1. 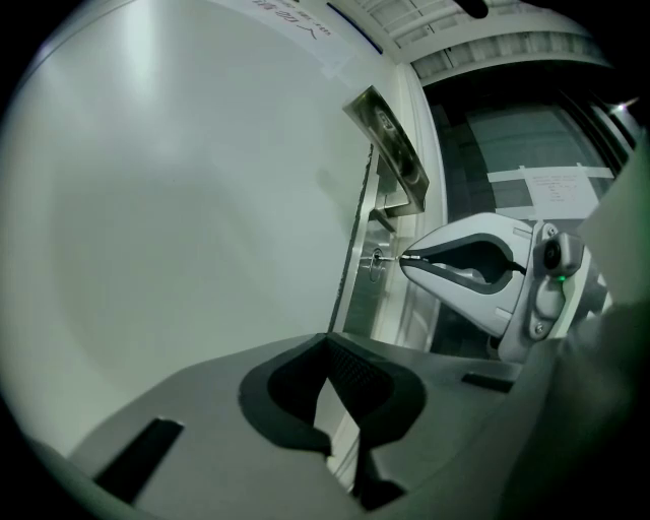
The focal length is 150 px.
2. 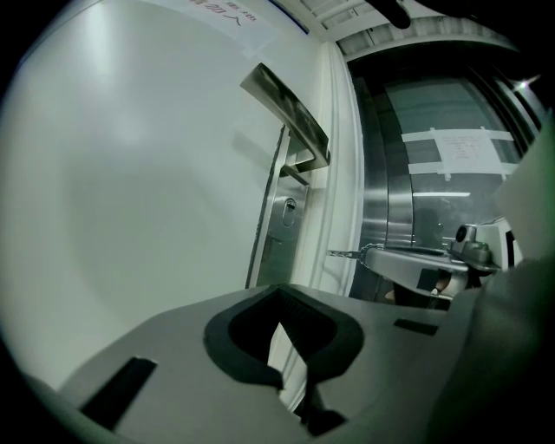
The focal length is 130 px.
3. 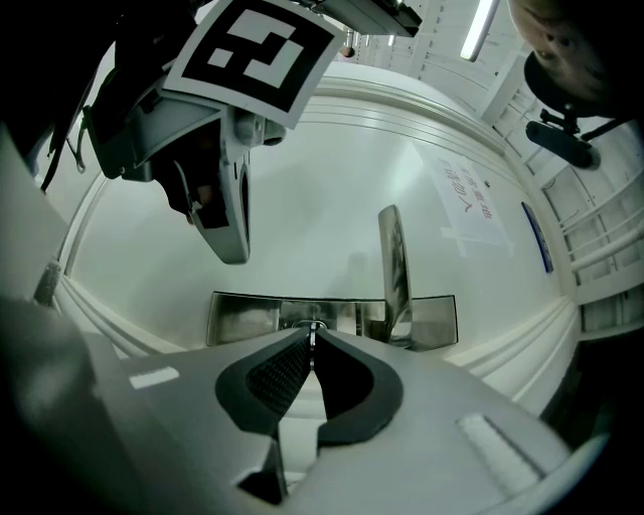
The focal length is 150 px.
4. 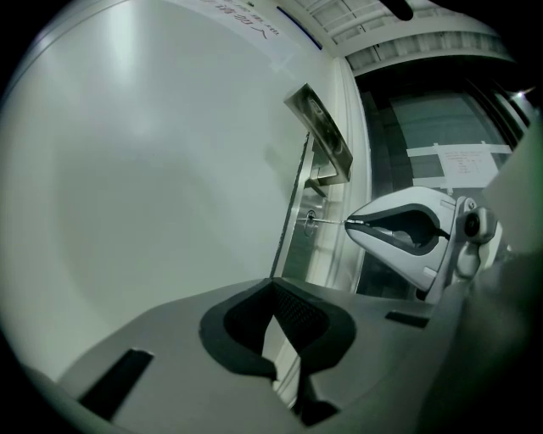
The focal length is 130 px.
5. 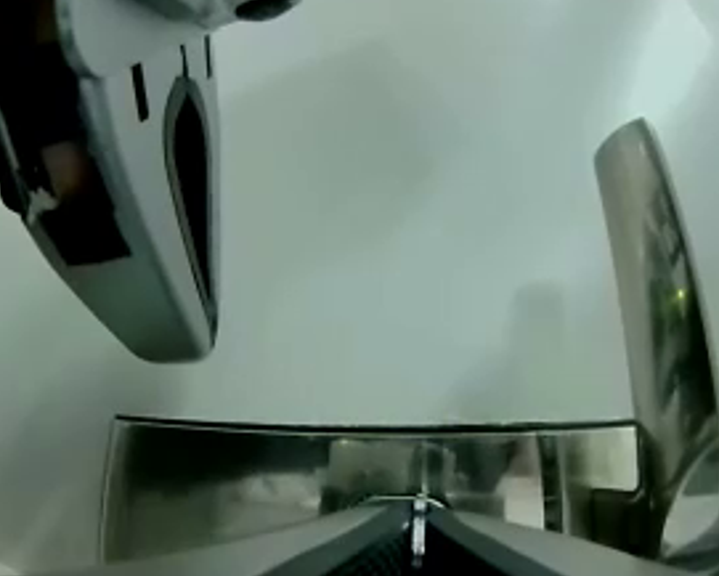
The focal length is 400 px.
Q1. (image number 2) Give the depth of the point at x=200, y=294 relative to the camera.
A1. 10.8 cm from the camera.

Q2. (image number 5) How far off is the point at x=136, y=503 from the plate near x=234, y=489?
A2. approx 4.8 cm

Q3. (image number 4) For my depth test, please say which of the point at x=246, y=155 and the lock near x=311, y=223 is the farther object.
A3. Farther: the lock near x=311, y=223

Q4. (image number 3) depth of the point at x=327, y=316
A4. It's roughly 16.5 cm from the lens.

